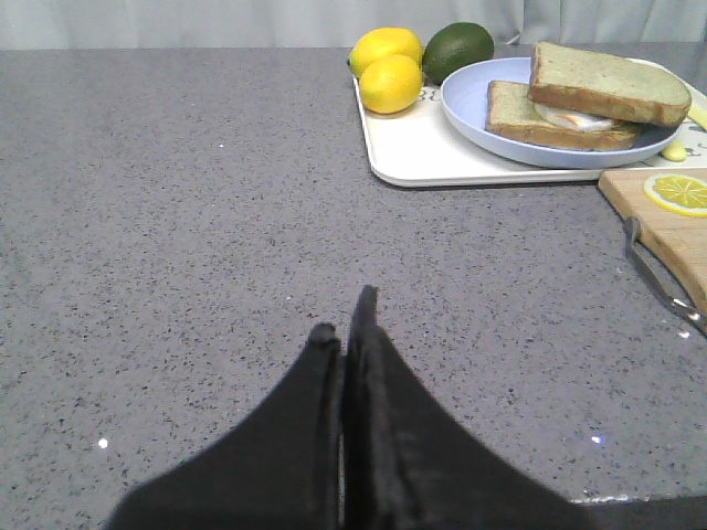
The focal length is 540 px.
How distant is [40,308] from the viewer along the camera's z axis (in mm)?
350

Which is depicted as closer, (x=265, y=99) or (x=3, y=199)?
(x=3, y=199)

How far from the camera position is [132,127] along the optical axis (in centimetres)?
55.0

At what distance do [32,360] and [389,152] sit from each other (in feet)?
1.089

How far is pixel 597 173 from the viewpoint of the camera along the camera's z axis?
18.29 inches

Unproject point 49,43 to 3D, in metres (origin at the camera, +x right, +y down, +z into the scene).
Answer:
(-0.399, -0.257, 0.713)

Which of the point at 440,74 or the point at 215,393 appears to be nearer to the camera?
the point at 215,393

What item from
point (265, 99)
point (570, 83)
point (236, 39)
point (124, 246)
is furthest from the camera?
point (236, 39)

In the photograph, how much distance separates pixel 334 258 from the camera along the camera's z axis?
1.283 ft

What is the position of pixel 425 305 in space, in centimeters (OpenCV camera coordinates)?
(4.7, 4.2, 35.5)

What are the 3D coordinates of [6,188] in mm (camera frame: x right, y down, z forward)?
(-294, -44, 460)

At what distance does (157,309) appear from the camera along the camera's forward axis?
0.350 m

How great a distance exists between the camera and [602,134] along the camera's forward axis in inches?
19.15

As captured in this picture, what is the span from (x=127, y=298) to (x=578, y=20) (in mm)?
695

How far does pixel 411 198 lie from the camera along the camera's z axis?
1.488 ft

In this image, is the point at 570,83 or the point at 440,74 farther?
the point at 440,74

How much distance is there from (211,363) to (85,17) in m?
0.580

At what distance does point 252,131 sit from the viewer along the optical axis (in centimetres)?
54.7

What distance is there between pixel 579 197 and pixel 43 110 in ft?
1.775

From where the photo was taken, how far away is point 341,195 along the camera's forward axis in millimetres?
456

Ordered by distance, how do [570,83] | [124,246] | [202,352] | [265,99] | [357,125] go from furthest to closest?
[265,99] → [357,125] → [570,83] → [124,246] → [202,352]

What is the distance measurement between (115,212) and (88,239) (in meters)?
0.035

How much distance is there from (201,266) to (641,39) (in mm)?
711
